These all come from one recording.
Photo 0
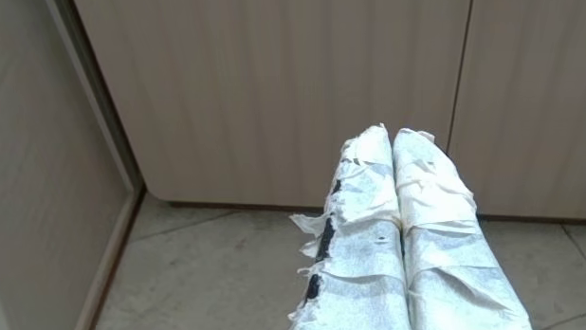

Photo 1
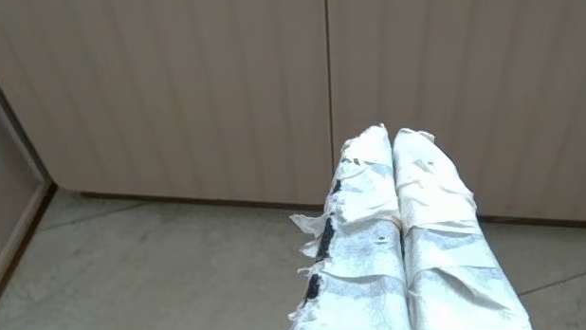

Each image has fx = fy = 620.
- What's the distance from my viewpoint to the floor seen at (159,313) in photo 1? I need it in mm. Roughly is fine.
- 863 mm.
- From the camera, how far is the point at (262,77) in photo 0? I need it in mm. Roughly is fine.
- 740 mm.
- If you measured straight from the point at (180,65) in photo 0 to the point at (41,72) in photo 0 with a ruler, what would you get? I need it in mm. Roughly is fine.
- 155 mm.
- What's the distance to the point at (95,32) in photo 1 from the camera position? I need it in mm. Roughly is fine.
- 732 mm.
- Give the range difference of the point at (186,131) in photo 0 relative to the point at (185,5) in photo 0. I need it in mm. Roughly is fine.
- 152 mm.
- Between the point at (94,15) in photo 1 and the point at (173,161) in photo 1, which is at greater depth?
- The point at (173,161) in photo 1.
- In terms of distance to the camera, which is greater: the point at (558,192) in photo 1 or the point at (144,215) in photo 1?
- The point at (144,215) in photo 1.
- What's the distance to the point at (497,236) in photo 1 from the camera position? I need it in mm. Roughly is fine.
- 902 mm.
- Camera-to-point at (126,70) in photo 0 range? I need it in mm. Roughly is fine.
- 762 mm.
